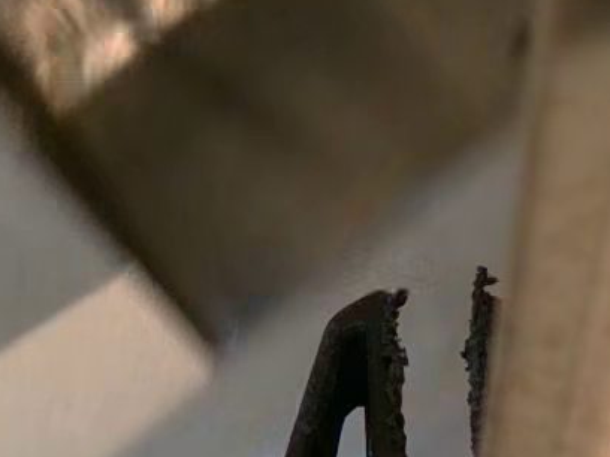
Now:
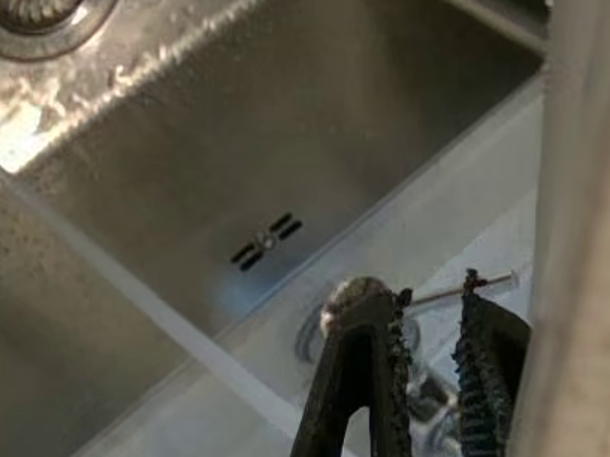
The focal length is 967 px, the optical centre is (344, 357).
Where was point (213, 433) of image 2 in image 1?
[477, 240]
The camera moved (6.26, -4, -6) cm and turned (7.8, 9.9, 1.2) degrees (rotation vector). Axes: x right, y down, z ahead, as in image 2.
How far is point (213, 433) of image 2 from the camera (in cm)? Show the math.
In image 1: (477, 240)
Lens distortion: small
Without the rotation = (477, 240) rotated by (-7.8, -9.9, -1.2) degrees = (307, 372)
Disparity in x = 307 - 213 = 94 px
Pixels from centre = 307 - 344 = -37 px
Depth = (focal length * move right - pixels from centre * move ahead) / disparity = (967 * 6.26 - (-37) * (-6)) / 94 = (6053.42 - 222) / 94 = 5831.42 / 94 = 62.0 cm
